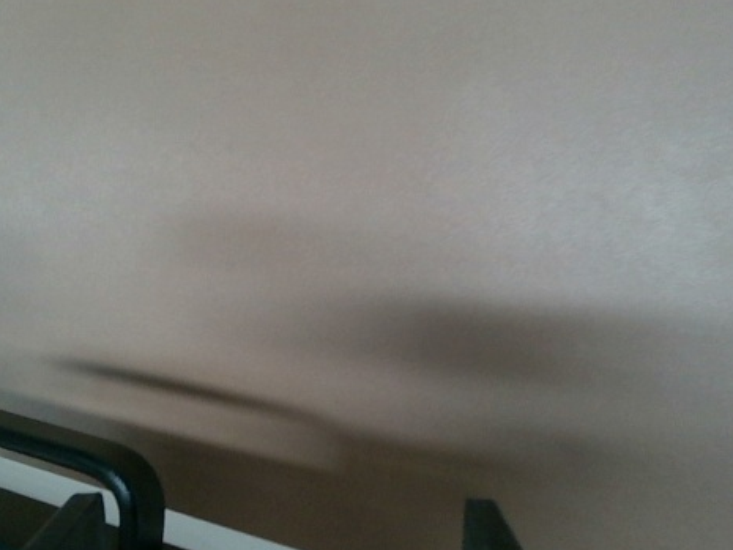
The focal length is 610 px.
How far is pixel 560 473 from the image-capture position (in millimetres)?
278

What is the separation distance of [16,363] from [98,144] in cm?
15.3

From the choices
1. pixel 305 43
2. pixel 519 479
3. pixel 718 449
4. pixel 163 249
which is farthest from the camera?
pixel 163 249

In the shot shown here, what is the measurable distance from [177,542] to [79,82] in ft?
0.923

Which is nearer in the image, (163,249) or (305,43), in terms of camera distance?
(305,43)

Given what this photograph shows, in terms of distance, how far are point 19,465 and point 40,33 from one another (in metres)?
0.271

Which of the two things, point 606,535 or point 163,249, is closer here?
point 606,535

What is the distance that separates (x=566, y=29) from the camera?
27.3cm

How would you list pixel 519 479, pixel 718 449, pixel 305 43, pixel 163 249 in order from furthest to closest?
pixel 163 249 → pixel 305 43 → pixel 519 479 → pixel 718 449

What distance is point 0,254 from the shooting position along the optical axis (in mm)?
380

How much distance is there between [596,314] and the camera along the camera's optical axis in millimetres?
272

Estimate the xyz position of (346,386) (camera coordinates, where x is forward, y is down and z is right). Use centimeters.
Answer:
(30.8, 5.7, -1.1)

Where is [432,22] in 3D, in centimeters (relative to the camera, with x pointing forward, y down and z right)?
(29.0, -11.8, 3.1)

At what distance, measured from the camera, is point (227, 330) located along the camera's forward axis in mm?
329

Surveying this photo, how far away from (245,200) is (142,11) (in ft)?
0.418

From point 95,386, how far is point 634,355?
0.296m

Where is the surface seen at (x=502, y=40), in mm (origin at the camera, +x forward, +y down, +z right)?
(281, -106, 61)

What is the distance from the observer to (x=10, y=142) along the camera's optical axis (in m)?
0.375

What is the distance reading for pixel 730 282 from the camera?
25.6 centimetres

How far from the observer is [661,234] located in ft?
0.864

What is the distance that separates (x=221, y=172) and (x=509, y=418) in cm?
19.4

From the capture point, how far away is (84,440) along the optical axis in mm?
176

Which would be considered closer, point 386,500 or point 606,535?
point 606,535
